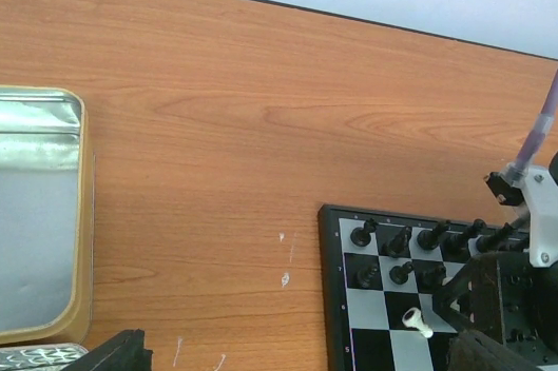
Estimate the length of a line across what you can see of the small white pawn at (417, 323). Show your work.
Real span ≈ 2.6 cm
Opposite edges: (406, 312), (430, 336)
Span in pixels = sqrt((430 - 406)^2 + (336 - 312)^2) = 34 px
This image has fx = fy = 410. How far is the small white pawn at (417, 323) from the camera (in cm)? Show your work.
Distance from the camera = focal length * real span / span in pixels = 410 * 2.6 / 34 = 31.4 cm
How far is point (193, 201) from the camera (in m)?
0.349
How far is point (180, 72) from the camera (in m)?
0.425
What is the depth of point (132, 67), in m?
0.410
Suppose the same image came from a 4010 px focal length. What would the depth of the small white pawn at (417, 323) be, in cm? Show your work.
Distance from the camera = focal length * real span / span in pixels = 4010 * 2.6 / 34 = 306.6 cm
